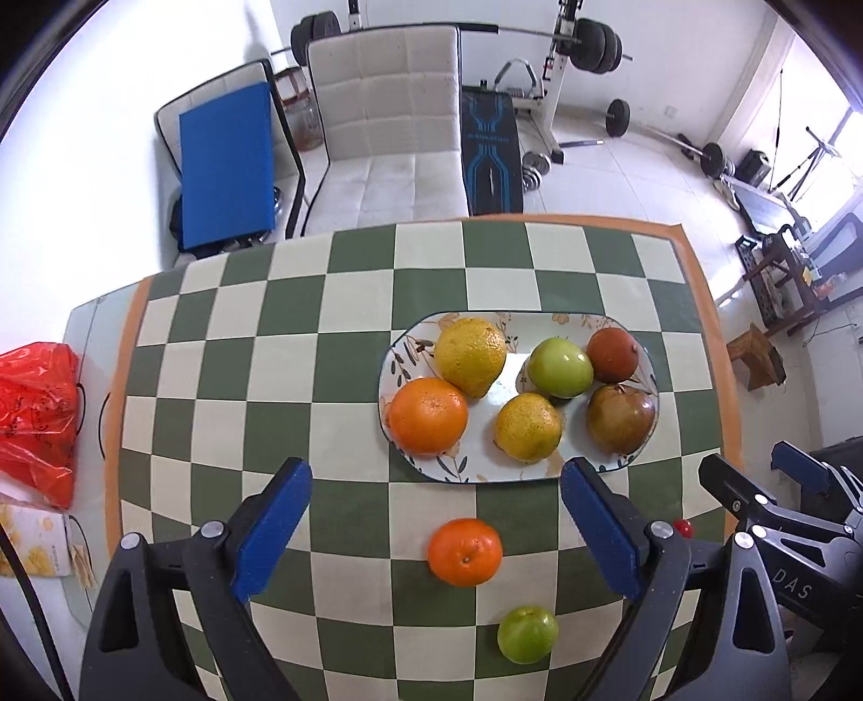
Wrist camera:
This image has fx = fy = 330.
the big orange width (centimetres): 6.5
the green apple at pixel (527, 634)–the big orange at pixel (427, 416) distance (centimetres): 21.1
